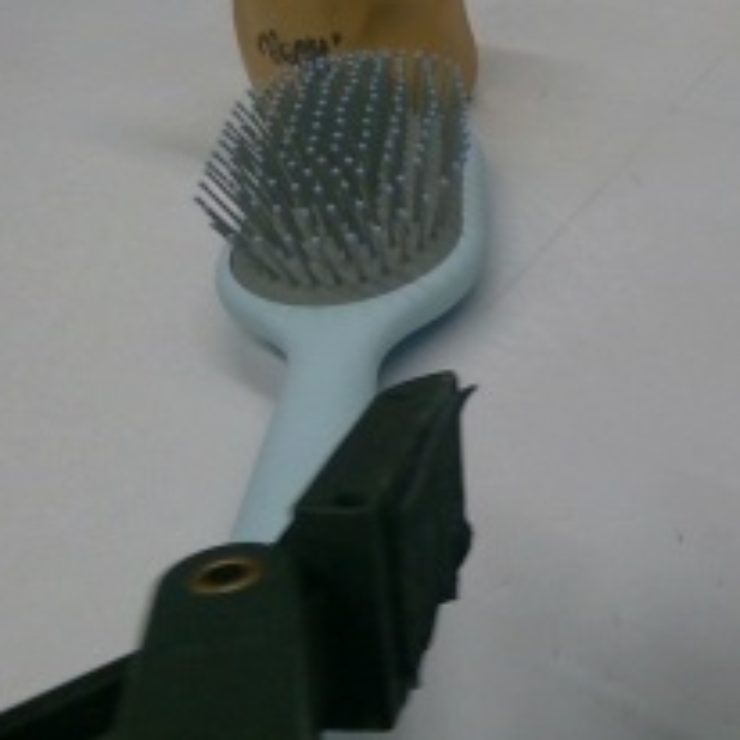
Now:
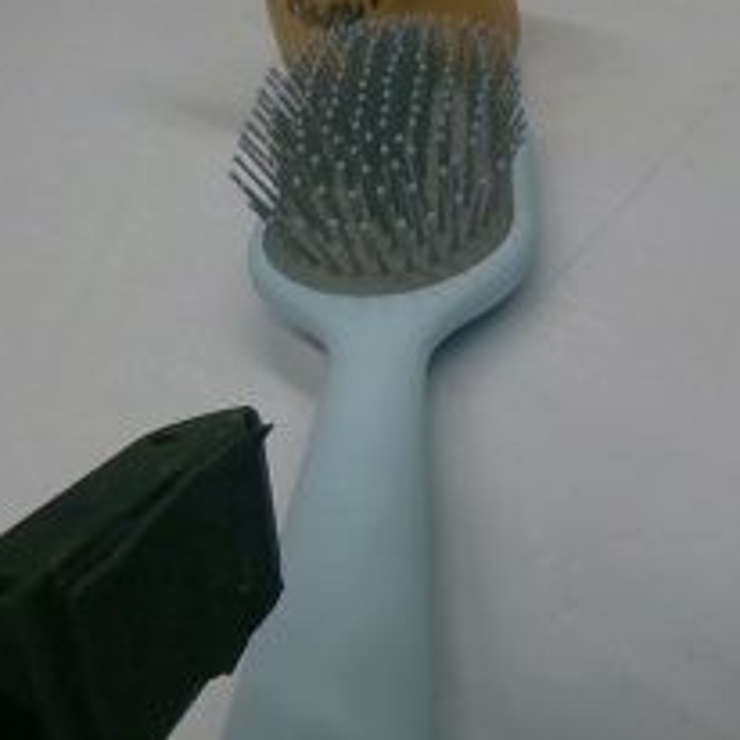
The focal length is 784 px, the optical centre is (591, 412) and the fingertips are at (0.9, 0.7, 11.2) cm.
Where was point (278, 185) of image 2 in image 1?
[242, 207]
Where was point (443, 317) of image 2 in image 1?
[393, 324]
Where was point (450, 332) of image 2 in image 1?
[402, 338]
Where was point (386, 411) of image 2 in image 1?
[336, 411]
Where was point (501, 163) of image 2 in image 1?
[444, 181]
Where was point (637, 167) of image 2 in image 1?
[586, 183]
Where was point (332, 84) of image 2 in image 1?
[291, 114]
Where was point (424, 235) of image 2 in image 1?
[375, 249]
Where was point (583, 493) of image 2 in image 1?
[522, 481]
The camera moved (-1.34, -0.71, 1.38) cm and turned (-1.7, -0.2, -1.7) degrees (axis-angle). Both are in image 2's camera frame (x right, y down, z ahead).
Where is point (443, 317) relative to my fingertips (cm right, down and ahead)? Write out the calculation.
Match in image 1: (393, 324)
Lens distortion: small
Corrected for the turn = (393, 324) rotated by (1.7, 0.2, 1.7) degrees = (398, 295)
Parallax in x = 398 − 443 = -45 px
Pixels from centre = 398 − 591 = -193 px
Depth = (focal length × move right − pixels from centre × move ahead) / parallax = (784 × (-1.34) − (-193) × 1.38) / (-45) = (-1050.56 − (-266.34)) / (-45) = -784.22 / (-45) = 17.4 cm
Right of the camera = (x − centre x) × depth / focal length = (443 − 591) × 17.4 / 784 = -3.3 cm
Down from the camera = (y − centre y) × depth / focal length = (317 − 412) × 17.4 / 784 = -2.1 cm
Offset = (right, down, depth) − fingertips = (-3.3, -2.1, 17.4) − (0.9, 0.7, 11.2) = (-4.2, -2.8, 6.2) cm
Is that point where the fingertips would close? no
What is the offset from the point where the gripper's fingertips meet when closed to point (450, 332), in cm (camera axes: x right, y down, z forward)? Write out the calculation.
Match in image 1: (402, 338)
Lens distortion: small
Corrected for the turn = (402, 338) rotated by (1.7, 0.2, 1.7) degrees = (407, 309)
Parallax in x = 407 − 450 = -43 px
Pixels from centre = 407 − 591 = -184 px
Depth = (focal length × move right − pixels from centre × move ahead) / parallax = (784 × (-1.34) − (-184) × 1.38) / (-43) = (-1050.56 − (-253.92)) / (-43) = -796.64 / (-43) = 18.5 cm
Right of the camera = (x − centre x) × depth / focal length = (450 − 591) × 18.5 / 784 = -3.3 cm
Down from the camera = (y − centre y) × depth / focal length = (332 − 412) × 18.5 / 784 = -1.9 cm
Offset = (right, down, depth) − fingertips = (-3.3, -1.9, 18.5) − (0.9, 0.7, 11.2) = (-4.2, -2.6, 7.3) cm
Is that point where the fingertips would close? no
